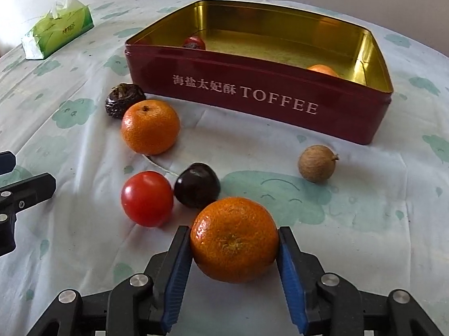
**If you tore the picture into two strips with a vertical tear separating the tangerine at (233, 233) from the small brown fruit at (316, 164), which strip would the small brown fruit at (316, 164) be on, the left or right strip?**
right

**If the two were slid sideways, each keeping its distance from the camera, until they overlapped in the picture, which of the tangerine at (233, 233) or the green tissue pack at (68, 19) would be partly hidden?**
the green tissue pack

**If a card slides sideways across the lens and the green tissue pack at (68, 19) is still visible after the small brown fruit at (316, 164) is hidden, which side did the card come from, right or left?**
right

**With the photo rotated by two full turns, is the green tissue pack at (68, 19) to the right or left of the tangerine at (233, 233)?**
left

